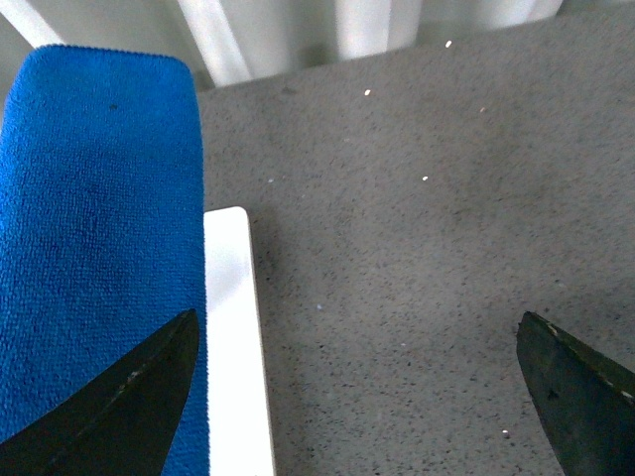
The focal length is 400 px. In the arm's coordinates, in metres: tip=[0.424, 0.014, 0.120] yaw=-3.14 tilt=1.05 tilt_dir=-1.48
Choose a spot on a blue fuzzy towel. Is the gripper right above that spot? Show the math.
Blue fuzzy towel: at (102, 263)
Going straight down, the gripper lands at: (369, 418)
Offset right in the image: about -0.112 m
Offset up in the image: about 0.046 m
Image right, in the arm's axes = (cos(yaw), sin(yaw)) = (cos(-3.14), sin(-3.14)) = (-1.000, -0.002)
Image up, in the arm's axes = (-sin(yaw), cos(yaw)) = (0.002, -1.000)
Move = offset right * image right + offset up * image up = -0.112 * (-1.000, -0.002) + 0.046 * (0.002, -1.000) = (0.112, -0.046) m
Goal = tip + move = (0.424, 0.014) + (0.112, -0.046) = (0.536, -0.032) m
Distance to move = sqrt(0.112^2 + (-0.046)^2) = 0.121 m
Lined up (within 0.02 m)? 0.121 >= 0.02, so no
